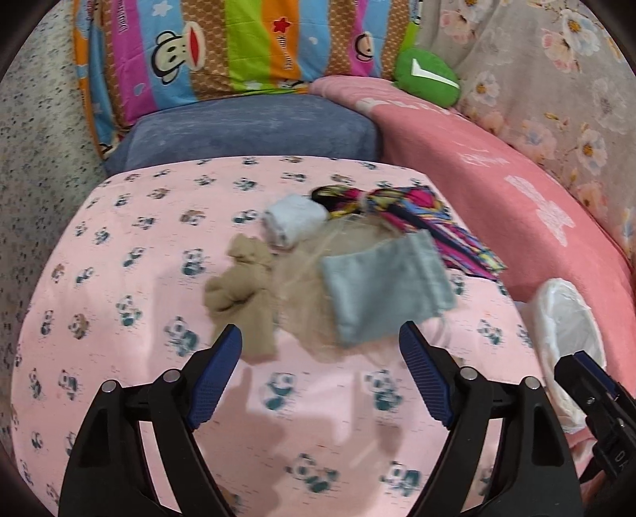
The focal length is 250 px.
closer one? the blue cushion near (254, 127) / the pink panda-print table near (119, 302)
The pink panda-print table

I want the one farther from the camera, the white roll near (292, 221) or the tan knotted cloth near (242, 294).
The white roll

Estimate the white roll near (292, 221)'s real width, not how big it looks in the image. [cm] Roughly is fine. Spell it out.
Six centimetres

Out of the green cushion near (427, 78) and the grey drawstring pouch near (383, 286), which one is the farther away?
The green cushion

